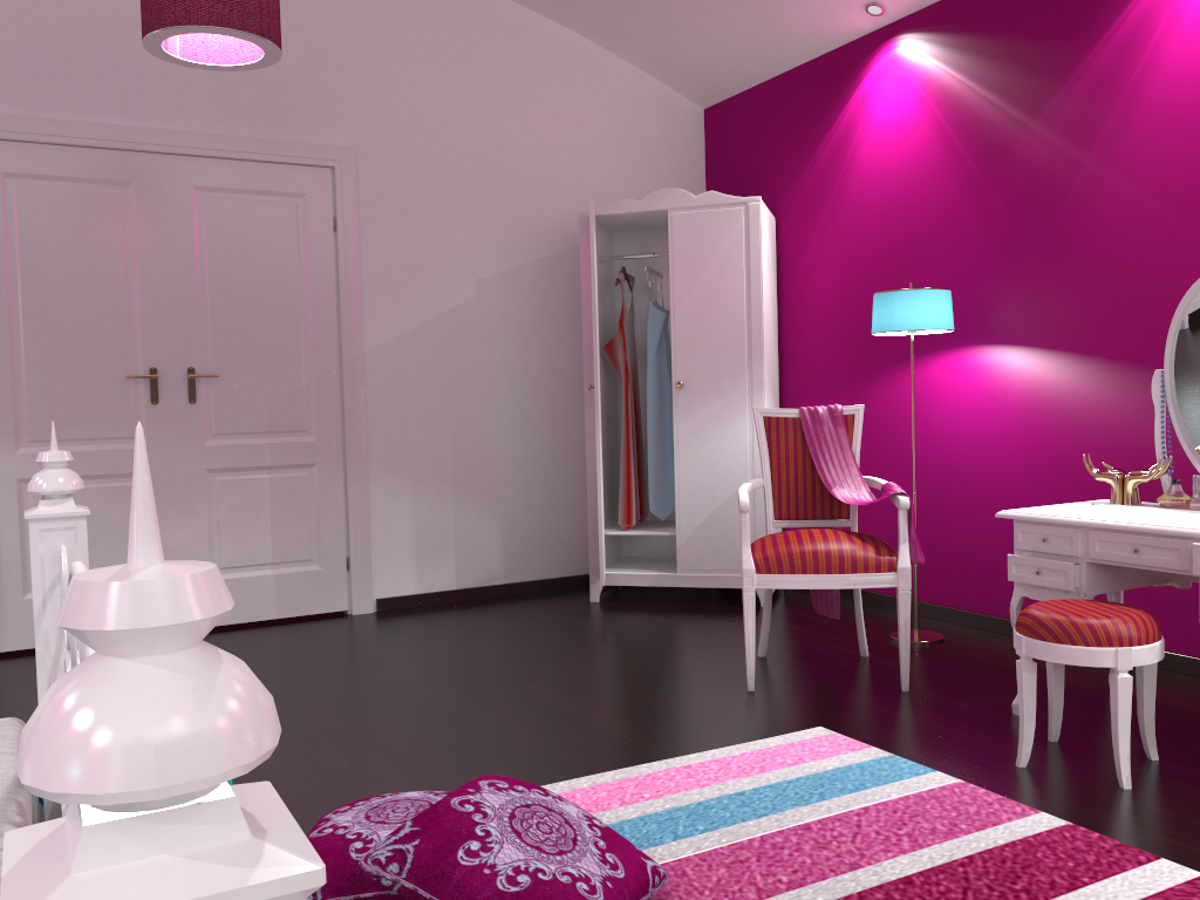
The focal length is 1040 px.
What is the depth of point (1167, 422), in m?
3.044
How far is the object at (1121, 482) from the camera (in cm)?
307.2
